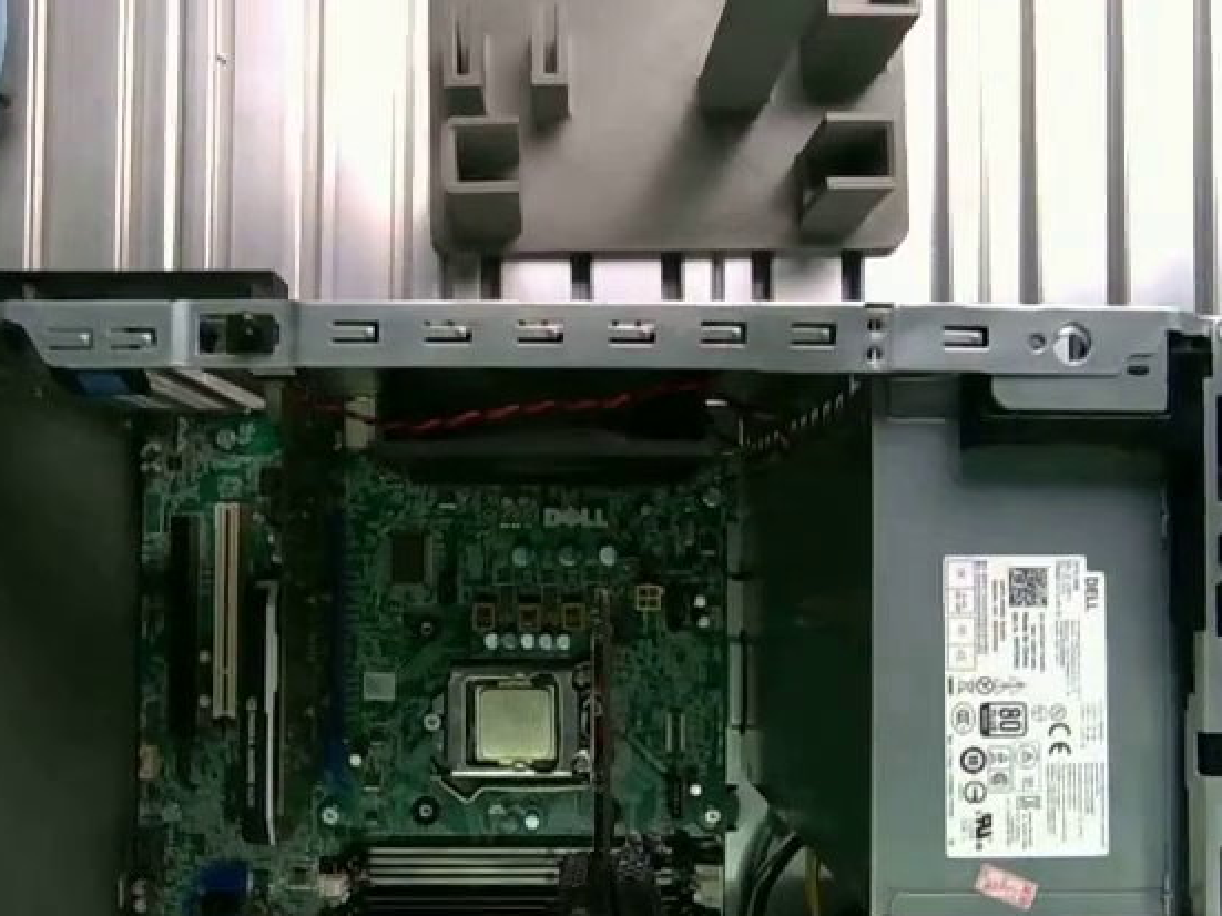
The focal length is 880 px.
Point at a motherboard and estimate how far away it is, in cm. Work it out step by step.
Position in the image: (373, 699)
Opposite edges: (139, 703), (727, 721)
Span in the image = sqrt((727 - 139)**2 + (721 - 703)**2) = 588 px
Physical span ~ 24.4 cm
Distance = focal length * physical span / span in the image = 880 * 24.4 / 588 = 36.5 cm
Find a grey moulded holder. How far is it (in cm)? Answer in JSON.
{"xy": [635, 127], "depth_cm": 37.8}
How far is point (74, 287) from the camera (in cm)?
23.7
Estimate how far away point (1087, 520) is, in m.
0.226
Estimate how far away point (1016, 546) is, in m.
0.225
